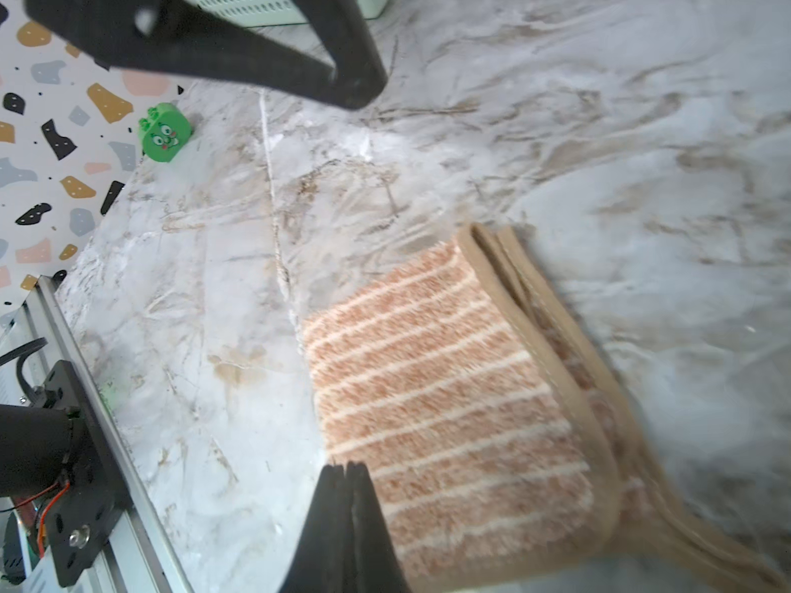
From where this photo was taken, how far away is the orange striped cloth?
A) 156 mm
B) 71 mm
A
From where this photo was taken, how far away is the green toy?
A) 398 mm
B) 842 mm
A
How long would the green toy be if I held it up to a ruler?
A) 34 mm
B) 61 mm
B
